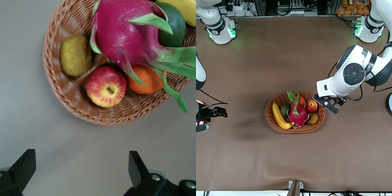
The camera is separated from point (77, 154) by 0.365 m.
The z-distance from the camera to the apple @ (106, 86) is 0.266 m.
The photo places point (164, 59) at a depth of 0.228 m.
From the lens, point (192, 105) is about 0.389 m away.
Measured point to point, point (25, 27) and the apple @ (106, 86) are 0.192 m apart.
The estimated depth of point (116, 29) from the camera is 0.223 m.
The 3D distance between point (92, 36) and point (54, 99) comes to 0.155 m.
